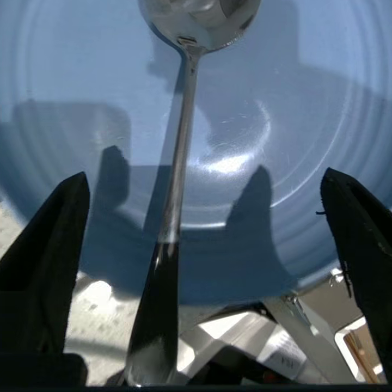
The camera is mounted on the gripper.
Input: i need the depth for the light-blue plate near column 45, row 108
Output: The light-blue plate near column 45, row 108 sits 162 mm from the camera.
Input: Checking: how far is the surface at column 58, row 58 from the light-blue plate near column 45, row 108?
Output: Straight-line distance, the surface at column 58, row 58 to the light-blue plate near column 45, row 108: 24 mm.
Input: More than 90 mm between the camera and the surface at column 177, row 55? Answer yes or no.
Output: Yes
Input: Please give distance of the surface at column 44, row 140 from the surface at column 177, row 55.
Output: distance from the surface at column 44, row 140 to the surface at column 177, row 55 is roughly 74 mm
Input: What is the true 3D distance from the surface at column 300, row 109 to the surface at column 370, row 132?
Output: In the real scene, the surface at column 300, row 109 and the surface at column 370, row 132 are separated by 33 mm, point to point.
